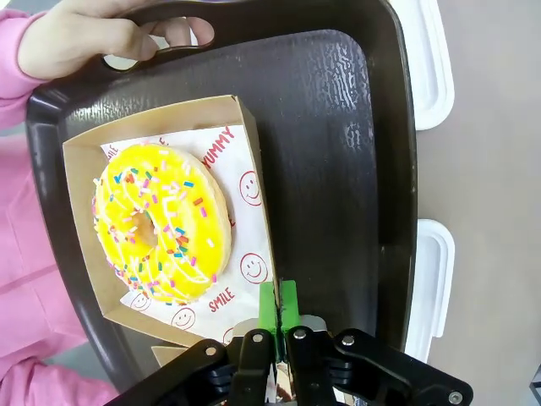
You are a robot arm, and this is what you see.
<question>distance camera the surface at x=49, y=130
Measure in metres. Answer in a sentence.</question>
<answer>The z-distance from the camera to the surface at x=49, y=130 is 0.223 m.</answer>
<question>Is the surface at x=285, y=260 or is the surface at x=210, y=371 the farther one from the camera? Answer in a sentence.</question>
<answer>Given the surface at x=285, y=260 and the surface at x=210, y=371, the farther one from the lens is the surface at x=285, y=260.</answer>
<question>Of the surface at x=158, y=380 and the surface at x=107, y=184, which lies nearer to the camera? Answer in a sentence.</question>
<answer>From the camera's viewpoint, the closer of the surface at x=158, y=380 and the surface at x=107, y=184 is the surface at x=158, y=380.</answer>
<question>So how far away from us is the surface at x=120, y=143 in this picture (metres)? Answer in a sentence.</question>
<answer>Measured from the camera, the surface at x=120, y=143 is 0.185 m away.</answer>
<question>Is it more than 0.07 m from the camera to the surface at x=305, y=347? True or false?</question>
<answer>true</answer>
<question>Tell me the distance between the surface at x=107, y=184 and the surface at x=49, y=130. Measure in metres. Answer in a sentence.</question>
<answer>The direct distance between the surface at x=107, y=184 and the surface at x=49, y=130 works out to 0.144 m.</answer>
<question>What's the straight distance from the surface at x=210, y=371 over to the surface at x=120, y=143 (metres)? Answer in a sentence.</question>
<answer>As the crow flies, the surface at x=210, y=371 to the surface at x=120, y=143 is 0.158 m.</answer>
